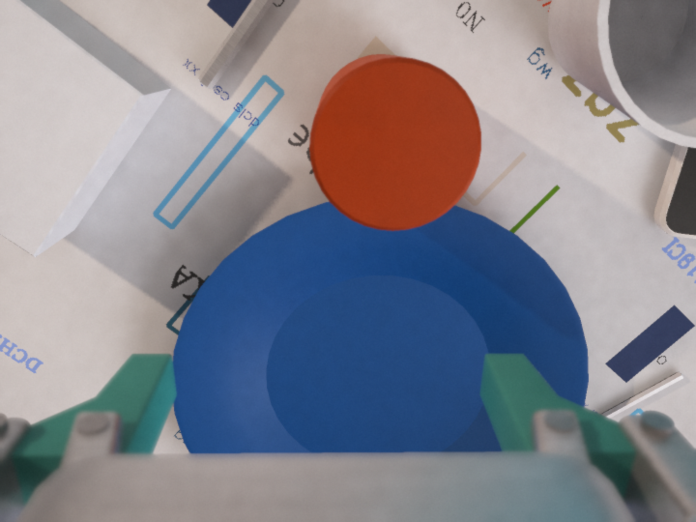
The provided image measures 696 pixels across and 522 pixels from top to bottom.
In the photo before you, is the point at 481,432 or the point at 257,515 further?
the point at 481,432

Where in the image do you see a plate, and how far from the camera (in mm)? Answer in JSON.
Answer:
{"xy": [367, 337], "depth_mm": 281}

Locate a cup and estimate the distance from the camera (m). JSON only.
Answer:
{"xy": [638, 55], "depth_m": 0.237}

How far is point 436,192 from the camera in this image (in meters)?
0.183

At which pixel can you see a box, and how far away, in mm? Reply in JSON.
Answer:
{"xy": [62, 118], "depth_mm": 210}

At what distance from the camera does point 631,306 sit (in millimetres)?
282

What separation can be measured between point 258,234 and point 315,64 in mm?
75

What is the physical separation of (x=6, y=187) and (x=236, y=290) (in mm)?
98

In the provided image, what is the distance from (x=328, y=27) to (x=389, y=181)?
0.091 metres

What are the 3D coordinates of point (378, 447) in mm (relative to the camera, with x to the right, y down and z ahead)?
(16, 98, 303)

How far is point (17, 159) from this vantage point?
21.4cm

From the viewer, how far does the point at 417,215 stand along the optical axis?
18.5 cm

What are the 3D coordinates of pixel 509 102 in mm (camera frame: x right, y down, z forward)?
(69, -68, 247)

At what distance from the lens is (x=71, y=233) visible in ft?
0.867

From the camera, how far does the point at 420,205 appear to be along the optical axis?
0.184 meters

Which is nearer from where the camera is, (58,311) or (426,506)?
(426,506)

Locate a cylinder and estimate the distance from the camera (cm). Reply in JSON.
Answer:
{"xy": [394, 142], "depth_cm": 17.7}

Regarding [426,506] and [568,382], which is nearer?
[426,506]

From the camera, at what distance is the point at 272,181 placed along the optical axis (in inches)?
10.13

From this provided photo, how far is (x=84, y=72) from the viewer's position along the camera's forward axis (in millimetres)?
204

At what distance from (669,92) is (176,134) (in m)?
0.198
